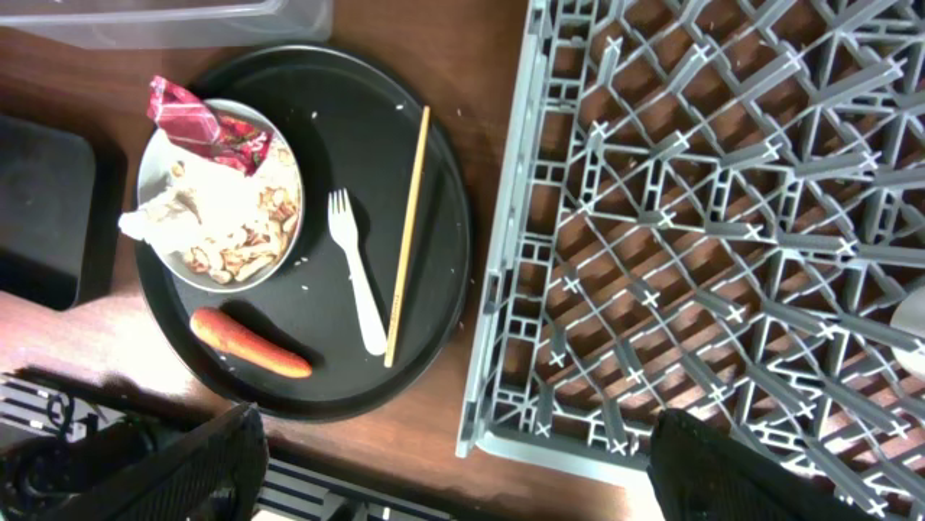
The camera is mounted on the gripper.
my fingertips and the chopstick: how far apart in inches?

13.6 in

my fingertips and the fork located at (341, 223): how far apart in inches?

14.6 in

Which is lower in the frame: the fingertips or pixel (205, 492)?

pixel (205, 492)

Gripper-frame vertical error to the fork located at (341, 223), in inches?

3.2 in down

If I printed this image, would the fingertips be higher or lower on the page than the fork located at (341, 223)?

lower

